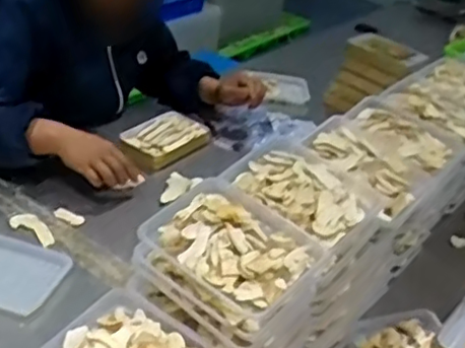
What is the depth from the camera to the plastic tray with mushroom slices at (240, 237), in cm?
72.7
